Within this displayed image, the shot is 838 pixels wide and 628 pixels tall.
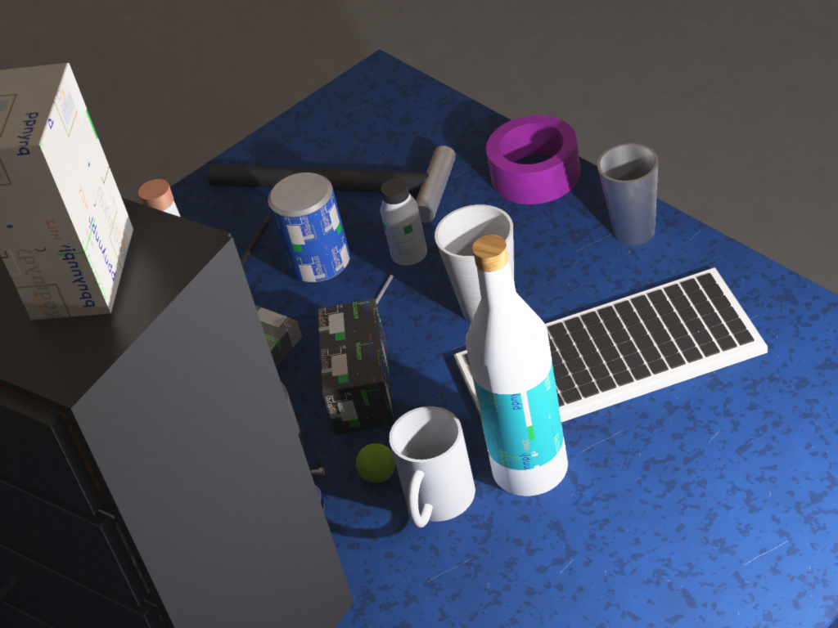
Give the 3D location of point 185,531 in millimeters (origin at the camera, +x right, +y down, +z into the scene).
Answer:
(-183, 170, 1265)

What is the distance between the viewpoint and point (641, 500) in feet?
5.13

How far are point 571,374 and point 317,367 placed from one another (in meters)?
0.28

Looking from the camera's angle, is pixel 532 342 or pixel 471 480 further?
pixel 471 480

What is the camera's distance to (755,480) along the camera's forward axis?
1558 millimetres

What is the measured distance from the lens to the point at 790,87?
10.421 feet

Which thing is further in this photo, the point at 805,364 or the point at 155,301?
the point at 805,364

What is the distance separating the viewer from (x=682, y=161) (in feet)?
10.08

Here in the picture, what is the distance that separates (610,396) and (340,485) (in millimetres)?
290

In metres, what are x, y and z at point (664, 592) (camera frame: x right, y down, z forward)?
(0.225, 0.256, 1.484)

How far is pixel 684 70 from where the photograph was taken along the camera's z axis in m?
3.27

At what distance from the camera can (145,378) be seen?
45.94 inches

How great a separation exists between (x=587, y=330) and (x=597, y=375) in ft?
0.23

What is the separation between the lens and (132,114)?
348.0 centimetres

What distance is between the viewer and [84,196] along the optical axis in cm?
113.5

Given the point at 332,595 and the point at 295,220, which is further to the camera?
the point at 295,220

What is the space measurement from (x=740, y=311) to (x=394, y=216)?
0.40 meters

